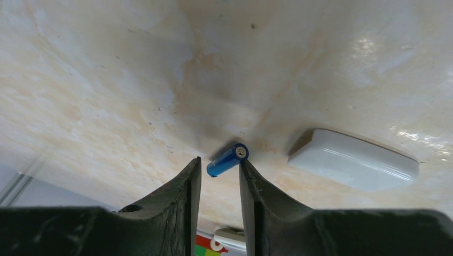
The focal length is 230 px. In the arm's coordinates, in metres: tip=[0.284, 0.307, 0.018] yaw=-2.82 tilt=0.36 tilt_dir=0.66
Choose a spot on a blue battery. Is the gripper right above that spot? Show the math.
Blue battery: at (235, 156)
Going straight down, the gripper lands at: (220, 161)
Gap right in the picture ~ 0.009 m
Gap up in the picture ~ 0.015 m
Picture right, in the arm's axes = (cos(yaw), sin(yaw)) = (cos(-2.82), sin(-2.82)) = (-0.949, -0.316)
Picture up, in the arm's axes = (-sin(yaw), cos(yaw)) = (0.316, -0.949)
Move = gap right * picture right + gap up * picture up = 0.009 * (-0.949, -0.316) + 0.015 * (0.316, -0.949) = (-0.004, -0.017) m
New position = tip + move = (0.284, 0.307) + (-0.004, -0.017) = (0.280, 0.290) m
Length of the move = sqrt((-0.004)**2 + (-0.017)**2) = 0.017 m
Lined up (within 0.02 m)? 0.017 < 0.02, so yes
